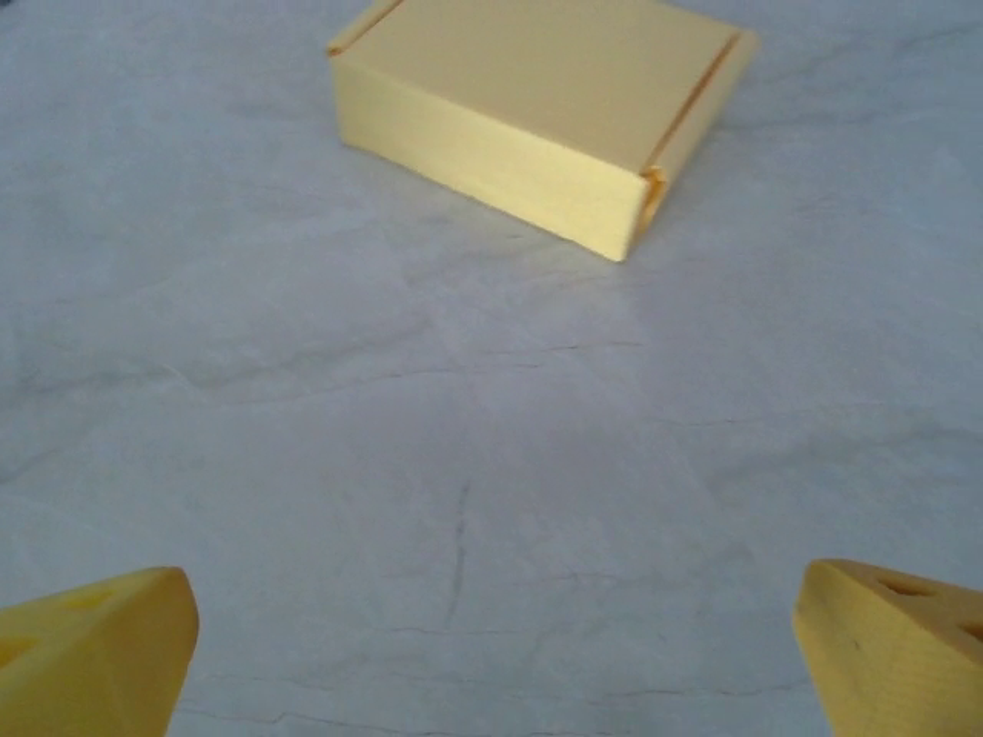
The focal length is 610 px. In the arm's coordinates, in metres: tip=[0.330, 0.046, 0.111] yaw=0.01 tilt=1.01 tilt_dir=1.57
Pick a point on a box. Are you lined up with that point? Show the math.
Box: pixel (538, 117)
Spot straight below the gripper: (491, 665)
Gap right in the image ≈ 0.020 m
Gap up in the image ≈ 0.187 m
Image right, in the arm's axes = (cos(yaw), sin(yaw)) = (cos(0.01), sin(0.01)) = (1.000, 0.010)
Image up, in the arm's axes = (-sin(yaw), cos(yaw)) = (-0.010, 1.000)
Move = gap right × image right + gap up × image up = 0.020 × (1.000, 0.010) + 0.187 × (-0.010, 1.000) = (0.018, 0.187) m
Goal = tip + move = (0.330, 0.046) + (0.018, 0.187) = (0.348, 0.233) m
Distance to move = √(0.018² + 0.187²) = 0.188 m
Lined up (within 0.02 m)? 0.188 ≥ 0.02, so no
